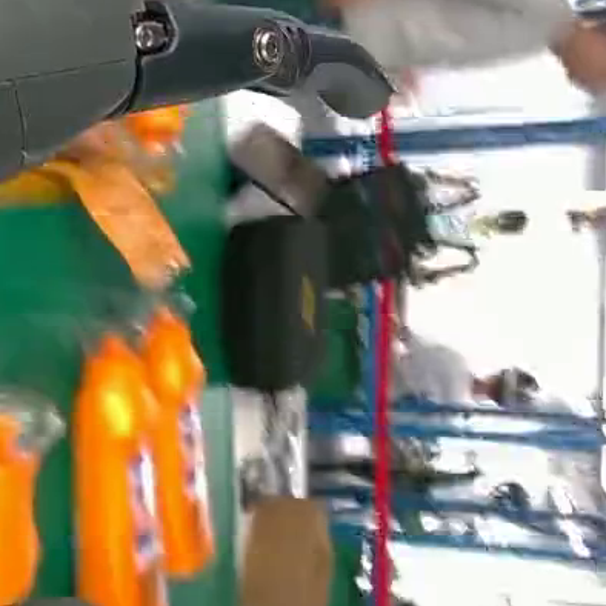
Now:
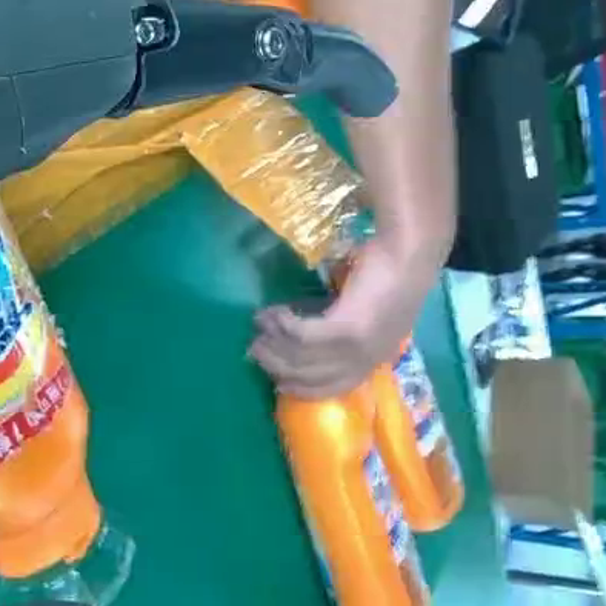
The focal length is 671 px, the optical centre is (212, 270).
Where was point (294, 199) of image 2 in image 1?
[131, 244]
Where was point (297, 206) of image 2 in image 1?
[133, 250]
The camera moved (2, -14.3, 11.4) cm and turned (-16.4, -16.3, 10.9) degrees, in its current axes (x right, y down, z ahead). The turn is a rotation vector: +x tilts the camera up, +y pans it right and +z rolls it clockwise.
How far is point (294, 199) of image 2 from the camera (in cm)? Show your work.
Same point in image 1: (131, 244)
Lens distortion: small
Without the rotation = (131, 244) rotated by (16.4, 16.3, -10.9) degrees = (301, 41)
Parallax in y = 41 - 199 = -158 px
Pixels from centre = 41 - 270 = -229 px
Depth = (focal length · move down - pixels from centre · move ahead) / parallax = (671 · (-14.3) - (-229) · 11.4) / (-158) = (-9595.3 - (-2610.6)) / (-158) = -6984.7 / (-158) = 44.2 cm
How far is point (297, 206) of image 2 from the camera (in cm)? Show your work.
Same point in image 1: (133, 250)
Lens distortion: small
Without the rotation = (133, 250) rotated by (16.4, 16.3, -10.9) degrees = (305, 47)
Parallax in y = 47 - 206 = -159 px
Pixels from centre = 47 - 270 = -223 px
Depth = (focal length · move down - pixels from centre · move ahead) / parallax = (671 · (-14.3) - (-223) · 11.4) / (-159) = (-9595.3 - (-2542.2)) / (-159) = -7053.1 / (-159) = 44.4 cm
